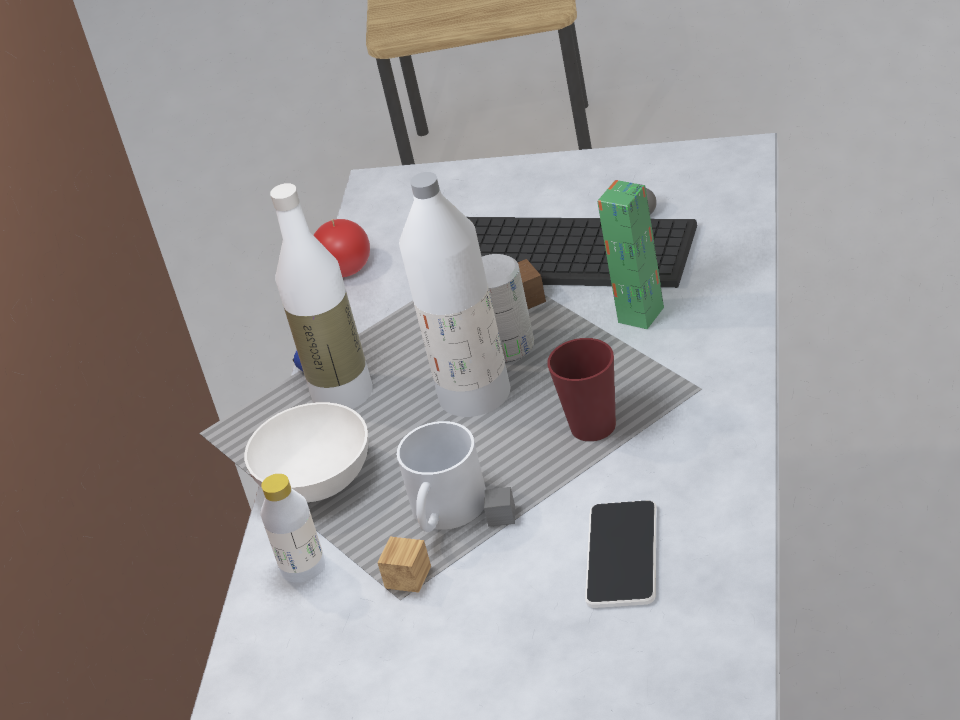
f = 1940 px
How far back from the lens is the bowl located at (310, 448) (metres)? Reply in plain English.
The distance between the lens and the bowl located at (310, 448) is 2.30 metres.
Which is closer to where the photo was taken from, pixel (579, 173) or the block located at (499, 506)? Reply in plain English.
Between pixel (579, 173) and the block located at (499, 506), the lens is nearest to the block located at (499, 506).
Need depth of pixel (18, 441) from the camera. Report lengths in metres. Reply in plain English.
The camera's distance to pixel (18, 441) comes out to 2.41 metres.
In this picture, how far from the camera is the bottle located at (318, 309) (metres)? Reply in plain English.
The bottle located at (318, 309) appears at a camera distance of 2.26 metres.
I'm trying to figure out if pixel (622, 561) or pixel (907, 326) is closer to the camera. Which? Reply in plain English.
Of the two, pixel (622, 561) and pixel (907, 326), the one nearest the camera is pixel (622, 561).
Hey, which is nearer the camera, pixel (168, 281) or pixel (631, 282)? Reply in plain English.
In the depth comparison of pixel (168, 281) and pixel (631, 282), the closer one is pixel (631, 282).
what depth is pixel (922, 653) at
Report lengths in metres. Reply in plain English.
The camera's distance to pixel (922, 653) comes out to 3.10 metres.
